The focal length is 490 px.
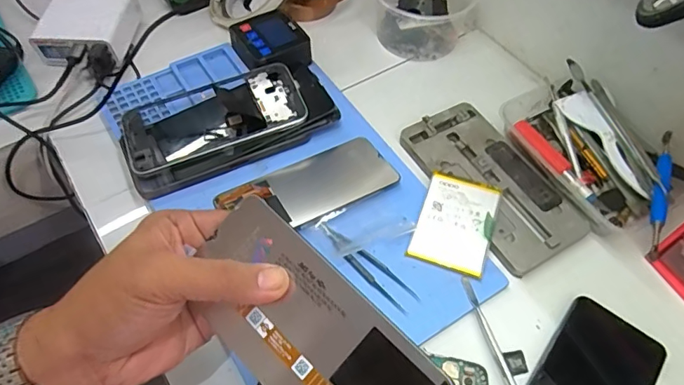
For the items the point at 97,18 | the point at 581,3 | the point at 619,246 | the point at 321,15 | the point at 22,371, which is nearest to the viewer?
the point at 22,371

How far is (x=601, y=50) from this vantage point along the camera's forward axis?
480mm

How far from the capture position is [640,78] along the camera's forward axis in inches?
18.11

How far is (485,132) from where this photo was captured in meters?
0.490

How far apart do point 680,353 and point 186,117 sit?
1.558ft

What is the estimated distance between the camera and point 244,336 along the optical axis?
0.269 meters

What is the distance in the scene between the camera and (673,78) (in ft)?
1.430

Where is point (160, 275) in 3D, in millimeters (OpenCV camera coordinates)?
(-89, 41, 242)

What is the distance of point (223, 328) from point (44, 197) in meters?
0.377

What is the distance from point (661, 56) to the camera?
43.9 cm

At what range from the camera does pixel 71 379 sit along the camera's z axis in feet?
0.858

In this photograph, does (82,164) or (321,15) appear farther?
(321,15)

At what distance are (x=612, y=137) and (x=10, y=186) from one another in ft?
1.962

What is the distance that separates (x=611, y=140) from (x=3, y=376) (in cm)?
49.9

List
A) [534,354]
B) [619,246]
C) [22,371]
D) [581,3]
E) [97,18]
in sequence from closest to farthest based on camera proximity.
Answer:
[22,371] < [534,354] < [619,246] < [581,3] < [97,18]

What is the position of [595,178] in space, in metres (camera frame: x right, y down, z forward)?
(0.244, -0.013, 0.470)

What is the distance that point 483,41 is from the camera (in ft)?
1.942

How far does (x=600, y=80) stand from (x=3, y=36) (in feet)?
2.086

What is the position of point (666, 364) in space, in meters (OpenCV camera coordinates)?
(0.249, 0.132, 0.372)

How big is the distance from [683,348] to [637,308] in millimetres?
42

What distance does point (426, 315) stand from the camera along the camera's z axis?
1.268 feet

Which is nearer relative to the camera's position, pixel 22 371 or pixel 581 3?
pixel 22 371

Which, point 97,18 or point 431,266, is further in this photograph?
point 97,18
